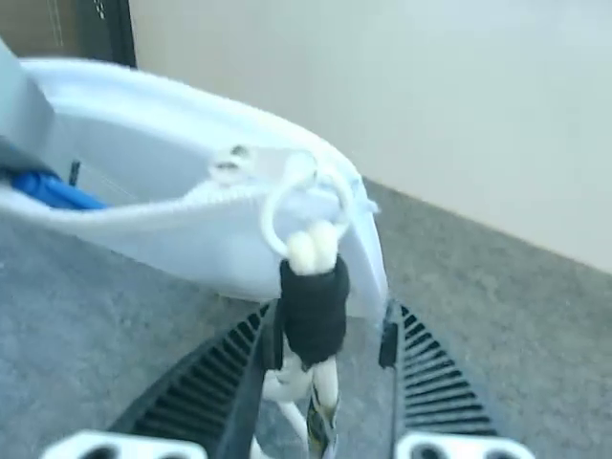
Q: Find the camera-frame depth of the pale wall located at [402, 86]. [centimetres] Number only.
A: 42.7
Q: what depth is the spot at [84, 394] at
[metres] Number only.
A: 0.235
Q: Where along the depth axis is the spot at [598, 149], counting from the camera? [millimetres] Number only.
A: 355
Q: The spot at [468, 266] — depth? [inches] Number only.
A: 14.6
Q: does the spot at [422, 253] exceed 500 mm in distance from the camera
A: no
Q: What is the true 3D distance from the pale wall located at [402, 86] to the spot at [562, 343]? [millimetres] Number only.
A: 268
